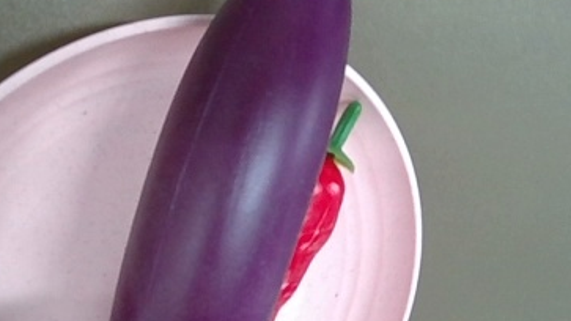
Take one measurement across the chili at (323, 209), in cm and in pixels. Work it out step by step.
Real size ≈ 6.5 cm
Edges: (299, 284), (359, 103)
Size in pixels = sqrt((359 - 299)^2 + (284 - 103)^2) = 191 px
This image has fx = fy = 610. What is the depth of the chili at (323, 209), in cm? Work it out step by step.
Depth = focal length * real size / size in pixels = 610 * 6.5 / 191 = 20.8 cm
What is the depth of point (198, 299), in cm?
13.3
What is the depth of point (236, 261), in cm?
13.2
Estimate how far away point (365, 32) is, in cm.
22.7
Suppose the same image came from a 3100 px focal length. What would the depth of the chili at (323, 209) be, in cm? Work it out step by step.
Depth = focal length * real size / size in pixels = 3100 * 6.5 / 191 = 105.5 cm
